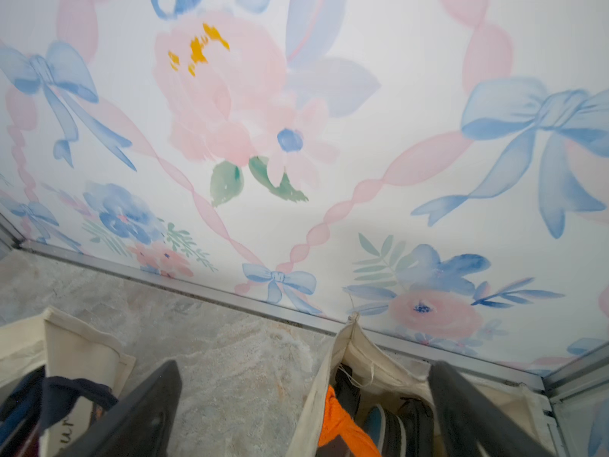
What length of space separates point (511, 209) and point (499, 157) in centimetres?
5.6

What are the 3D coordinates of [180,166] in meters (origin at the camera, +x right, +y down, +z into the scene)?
(-0.153, -0.071, 0.322)

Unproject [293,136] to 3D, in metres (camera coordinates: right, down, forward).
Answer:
(-0.011, -0.086, 0.255)

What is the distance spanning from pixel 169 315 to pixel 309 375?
0.912 feet

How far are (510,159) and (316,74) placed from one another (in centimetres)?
17.8

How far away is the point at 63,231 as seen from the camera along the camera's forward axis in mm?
501

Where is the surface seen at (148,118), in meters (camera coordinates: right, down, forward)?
(-0.172, -0.114, 0.289)

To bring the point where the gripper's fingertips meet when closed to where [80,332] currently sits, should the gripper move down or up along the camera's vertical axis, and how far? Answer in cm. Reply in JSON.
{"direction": "down", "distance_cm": 5.1}

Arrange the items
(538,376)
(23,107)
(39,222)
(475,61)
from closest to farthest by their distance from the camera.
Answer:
(475,61) → (23,107) → (538,376) → (39,222)

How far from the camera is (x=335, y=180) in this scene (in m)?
0.273

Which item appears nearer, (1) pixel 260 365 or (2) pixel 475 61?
(2) pixel 475 61

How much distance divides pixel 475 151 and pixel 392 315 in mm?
257

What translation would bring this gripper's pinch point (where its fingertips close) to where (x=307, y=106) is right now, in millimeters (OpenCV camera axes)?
(-1, -154, 138)

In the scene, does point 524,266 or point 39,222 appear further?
point 39,222

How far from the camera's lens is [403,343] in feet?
1.419

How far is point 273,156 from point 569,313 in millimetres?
387

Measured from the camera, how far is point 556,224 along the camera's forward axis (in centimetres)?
23.5

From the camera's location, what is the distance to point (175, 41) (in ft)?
0.754

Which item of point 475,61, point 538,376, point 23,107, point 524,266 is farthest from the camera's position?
point 538,376

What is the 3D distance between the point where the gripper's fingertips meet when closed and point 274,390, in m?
0.365

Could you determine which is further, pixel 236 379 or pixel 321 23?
pixel 236 379

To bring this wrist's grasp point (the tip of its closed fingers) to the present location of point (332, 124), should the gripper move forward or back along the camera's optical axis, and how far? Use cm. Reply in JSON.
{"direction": "forward", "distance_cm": 14.1}

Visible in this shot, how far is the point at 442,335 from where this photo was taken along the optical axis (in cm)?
39.0

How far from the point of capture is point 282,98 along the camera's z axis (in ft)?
0.769

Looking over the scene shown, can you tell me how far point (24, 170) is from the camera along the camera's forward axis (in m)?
0.414

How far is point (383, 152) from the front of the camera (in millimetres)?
240

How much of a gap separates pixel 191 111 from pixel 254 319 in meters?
0.351
